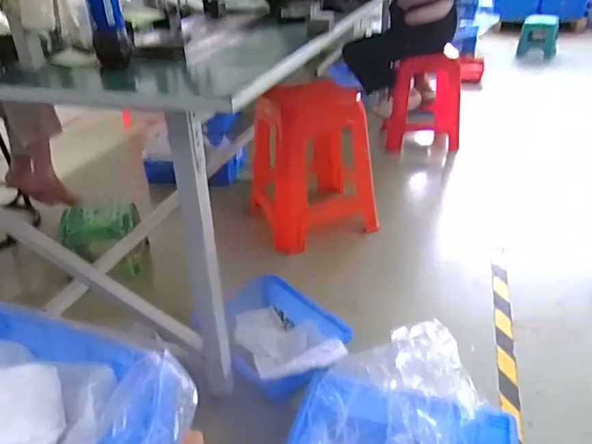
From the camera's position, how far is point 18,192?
1.890 metres

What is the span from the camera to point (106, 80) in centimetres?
91.6

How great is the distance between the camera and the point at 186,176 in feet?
2.840

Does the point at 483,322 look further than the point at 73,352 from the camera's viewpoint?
Yes

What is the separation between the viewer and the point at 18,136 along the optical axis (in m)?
1.653

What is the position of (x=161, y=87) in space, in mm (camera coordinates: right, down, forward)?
(-360, -362, 1339)

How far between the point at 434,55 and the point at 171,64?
1565 millimetres

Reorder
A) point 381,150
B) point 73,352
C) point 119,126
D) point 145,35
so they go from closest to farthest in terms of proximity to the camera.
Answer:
point 73,352
point 145,35
point 119,126
point 381,150

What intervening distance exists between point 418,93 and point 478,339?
1822 millimetres

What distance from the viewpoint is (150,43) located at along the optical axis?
1038 mm

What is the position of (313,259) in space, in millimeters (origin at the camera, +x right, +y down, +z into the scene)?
(63, 138, 1814)

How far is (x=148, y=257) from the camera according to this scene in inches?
72.21

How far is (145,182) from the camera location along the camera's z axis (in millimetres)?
2242

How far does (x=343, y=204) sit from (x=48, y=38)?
3.540 feet

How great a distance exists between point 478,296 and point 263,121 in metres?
0.923

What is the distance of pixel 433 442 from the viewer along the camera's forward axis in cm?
87.3

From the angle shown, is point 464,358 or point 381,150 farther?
point 381,150

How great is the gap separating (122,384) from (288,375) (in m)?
0.434

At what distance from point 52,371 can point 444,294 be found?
1.182m

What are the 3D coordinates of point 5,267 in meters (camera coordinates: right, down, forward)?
(-1.059, 0.165, 1.818)

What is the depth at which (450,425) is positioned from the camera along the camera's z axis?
92.2cm

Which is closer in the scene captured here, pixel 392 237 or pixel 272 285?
pixel 272 285

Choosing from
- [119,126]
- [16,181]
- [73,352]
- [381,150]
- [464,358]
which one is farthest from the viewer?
[381,150]
